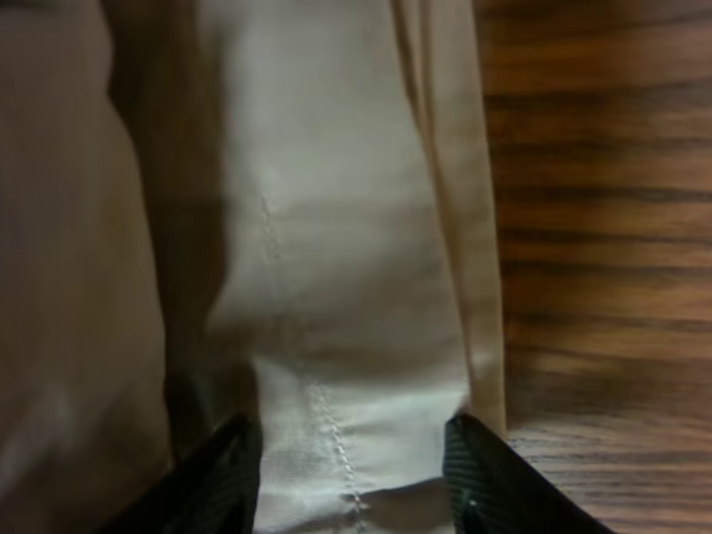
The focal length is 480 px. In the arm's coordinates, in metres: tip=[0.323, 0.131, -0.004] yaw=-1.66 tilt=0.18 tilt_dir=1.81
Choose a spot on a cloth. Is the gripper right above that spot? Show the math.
Cloth: at (298, 103)
Going straight down, the gripper lands at: (351, 437)
Offset right in the picture: about -0.009 m
Offset up in the picture: about 0.063 m
Picture right, in the arm's axes = (cos(yaw), sin(yaw)) = (cos(-1.66), sin(-1.66)) = (-0.089, -0.996)
Picture up, in the arm's axes = (-sin(yaw), cos(yaw)) = (0.996, -0.089)
Move = offset right * picture right + offset up * picture up = -0.009 * (-0.089, -0.996) + 0.063 * (0.996, -0.089) = (0.064, 0.003) m
Target = tip + move = (0.323, 0.131) + (0.064, 0.003) = (0.387, 0.134) m
Length of the move = sqrt(0.064^2 + 0.003^2) = 0.064 m
Lined up (within 0.02 m)? 0.064 >= 0.02, so no
